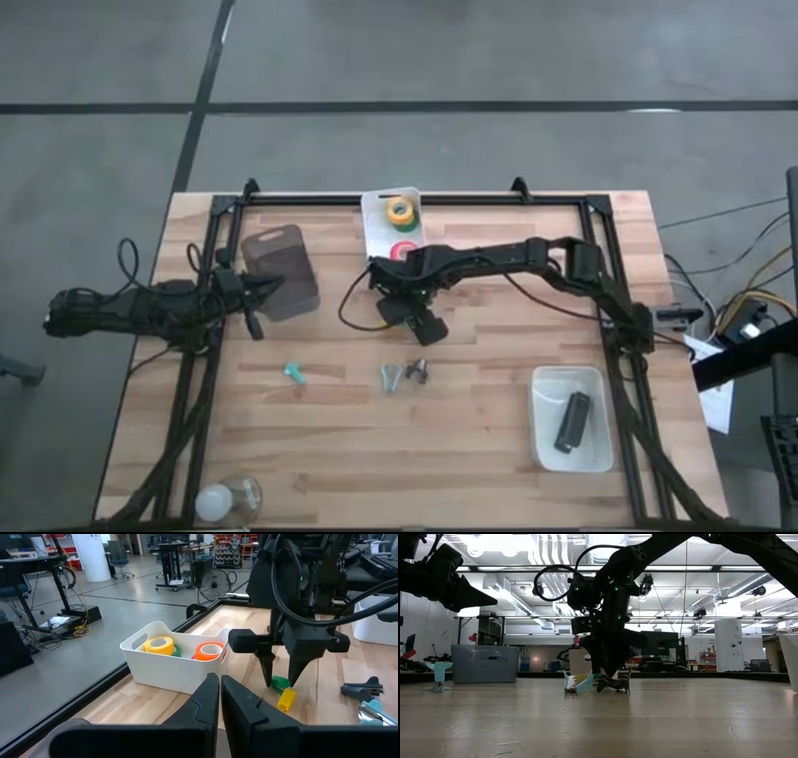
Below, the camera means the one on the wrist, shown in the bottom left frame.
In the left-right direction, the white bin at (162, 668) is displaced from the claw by eight centimetres left.
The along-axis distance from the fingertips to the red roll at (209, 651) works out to twenty-eight centimetres.
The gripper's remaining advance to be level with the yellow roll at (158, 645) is thirty-two centimetres.
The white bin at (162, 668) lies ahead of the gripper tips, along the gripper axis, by twenty-two centimetres.
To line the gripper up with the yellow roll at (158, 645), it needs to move eleven centimetres left.
